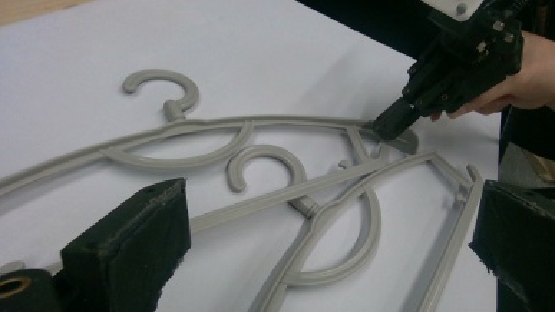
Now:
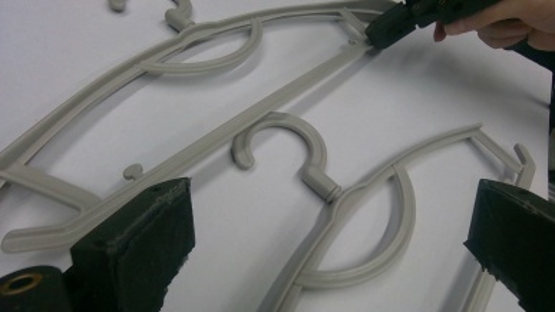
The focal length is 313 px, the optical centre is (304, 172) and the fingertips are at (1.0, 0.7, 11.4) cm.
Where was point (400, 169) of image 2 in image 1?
[368, 188]
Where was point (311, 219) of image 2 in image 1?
[294, 231]
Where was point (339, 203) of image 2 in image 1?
[317, 217]
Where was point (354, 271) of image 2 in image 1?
[332, 271]
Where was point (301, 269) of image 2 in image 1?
[286, 271]
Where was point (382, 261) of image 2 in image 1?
[355, 262]
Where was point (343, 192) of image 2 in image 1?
[320, 208]
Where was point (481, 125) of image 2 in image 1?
[437, 150]
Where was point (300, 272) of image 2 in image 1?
[285, 273]
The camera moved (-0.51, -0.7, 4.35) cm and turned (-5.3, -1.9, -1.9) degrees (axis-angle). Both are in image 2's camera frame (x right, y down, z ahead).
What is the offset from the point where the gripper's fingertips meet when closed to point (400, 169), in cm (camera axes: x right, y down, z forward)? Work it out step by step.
In image 1: (368, 188)
Lens distortion: small
Corrected for the turn = (368, 188) rotated by (5.3, 1.9, 1.9) degrees = (379, 161)
Shift in x = 379 - 400 = -21 px
Pixels from centre = 379 - 304 = 75 px
Depth = (focal length · move right - pixels from centre · move ahead) / shift = (313 · (-0.51) - 75 · 4.35) / (-21) = (-159.63 - 326.25) / (-21) = -485.88 / (-21) = 23.1 cm
Right of the camera = (x - centre x) · depth / focal length = (400 - 304) · 23.1 / 313 = 7.1 cm
Down from the camera = (y - centre y) · depth / focal length = (169 - 172) · 23.1 / 313 = -0.2 cm
Offset = (right, down, depth) - fingertips = (7.1, -0.2, 23.1) - (1.0, 0.7, 11.4) = (6.1, -0.9, 11.7) cm
Would the fingertips close on that exact spot? no
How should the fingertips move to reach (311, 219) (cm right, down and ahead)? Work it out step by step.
In image 1: (294, 231)
Lens distortion: small
Corrected for the turn = (294, 231) rotated by (5.3, 1.9, 1.9) degrees = (303, 201)
Shift in y = 201 - 219 = -18 px
Pixels from centre = 201 - 172 = 29 px
Depth = (focal length · move down - pixels from centre · move ahead) / shift = (313 · (-0.7) - 29 · 4.35) / (-18) = (-219.1 - 126.15) / (-18) = -345.25 / (-18) = 19.2 cm
Right of the camera = (x - centre x) · depth / focal length = (311 - 304) · 19.2 / 313 = 0.4 cm
Down from the camera = (y - centre y) · depth / focal length = (219 - 172) · 19.2 / 313 = 2.9 cm
Offset = (right, down, depth) - fingertips = (0.4, 2.9, 19.2) - (1.0, 0.7, 11.4) = (-0.6, 2.2, 7.8) cm
Would the fingertips close on that exact spot? no
